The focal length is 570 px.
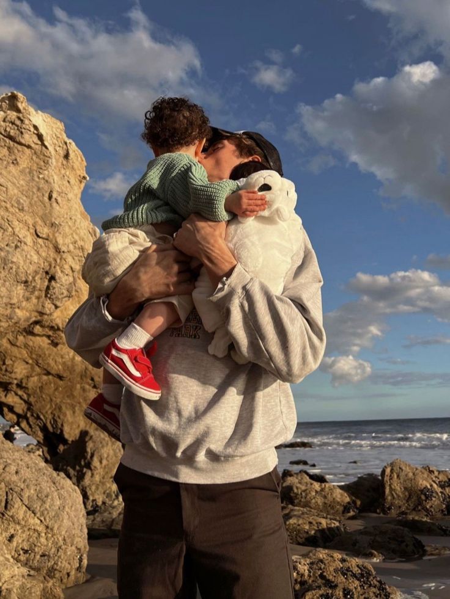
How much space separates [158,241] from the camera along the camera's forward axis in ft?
7.12

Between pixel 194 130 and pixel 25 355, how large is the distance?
737 cm

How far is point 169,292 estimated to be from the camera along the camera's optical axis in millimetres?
1940

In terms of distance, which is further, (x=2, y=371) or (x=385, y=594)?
(x=2, y=371)

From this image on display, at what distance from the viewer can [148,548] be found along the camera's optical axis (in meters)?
1.81

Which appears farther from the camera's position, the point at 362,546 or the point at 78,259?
the point at 78,259

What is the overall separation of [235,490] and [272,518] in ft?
0.51

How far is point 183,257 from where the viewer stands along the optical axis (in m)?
2.00

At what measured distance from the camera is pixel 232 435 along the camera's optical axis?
1.78 meters

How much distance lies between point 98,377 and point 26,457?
15.3ft

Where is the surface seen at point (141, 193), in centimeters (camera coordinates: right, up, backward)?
(-33, 42, -227)

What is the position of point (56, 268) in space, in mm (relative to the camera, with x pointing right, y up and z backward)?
(-2496, 462, -8477)

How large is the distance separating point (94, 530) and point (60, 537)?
8.25 feet

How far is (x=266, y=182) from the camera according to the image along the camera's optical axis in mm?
1976

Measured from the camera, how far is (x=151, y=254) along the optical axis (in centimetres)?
203

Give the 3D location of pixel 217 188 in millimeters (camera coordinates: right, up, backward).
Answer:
(-26, 382, -1965)

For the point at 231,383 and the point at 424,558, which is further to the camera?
the point at 424,558

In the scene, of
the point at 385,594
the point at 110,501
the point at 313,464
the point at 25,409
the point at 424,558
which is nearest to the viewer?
the point at 385,594

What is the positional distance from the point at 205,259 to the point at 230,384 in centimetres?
41

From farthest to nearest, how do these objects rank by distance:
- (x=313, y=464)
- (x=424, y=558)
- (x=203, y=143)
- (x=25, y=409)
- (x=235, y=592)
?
1. (x=313, y=464)
2. (x=25, y=409)
3. (x=424, y=558)
4. (x=203, y=143)
5. (x=235, y=592)

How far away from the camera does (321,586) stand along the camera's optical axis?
3879 millimetres

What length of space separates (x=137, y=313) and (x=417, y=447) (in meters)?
24.9

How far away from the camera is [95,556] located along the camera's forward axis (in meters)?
5.63
